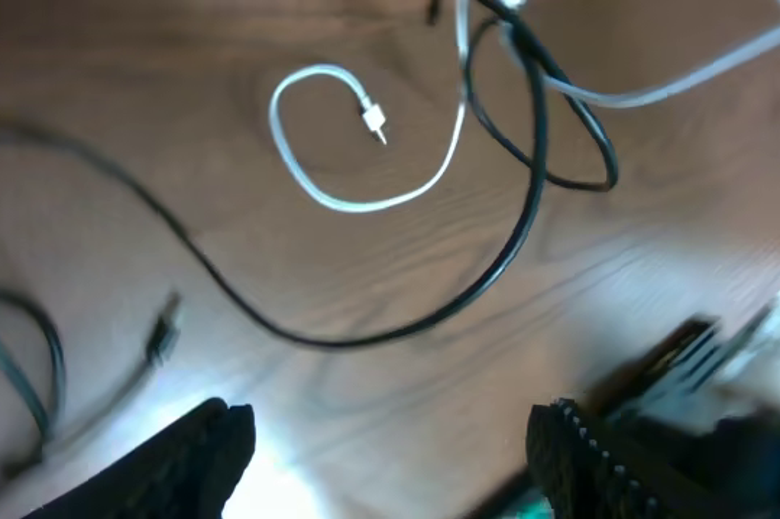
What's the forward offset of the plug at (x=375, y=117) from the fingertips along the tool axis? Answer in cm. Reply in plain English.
Counting only the direction the gripper points, the plug at (x=375, y=117) is ahead of the jaw tips by 27 centimeters.
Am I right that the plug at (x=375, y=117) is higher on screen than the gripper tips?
Yes.
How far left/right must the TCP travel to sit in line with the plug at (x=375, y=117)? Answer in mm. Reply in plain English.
The lateral shift required before the jaws line up with the plug at (x=375, y=117) is 12 millimeters left.
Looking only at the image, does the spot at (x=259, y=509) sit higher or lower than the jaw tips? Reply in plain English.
In the image, the spot at (x=259, y=509) appears lower than the jaw tips.
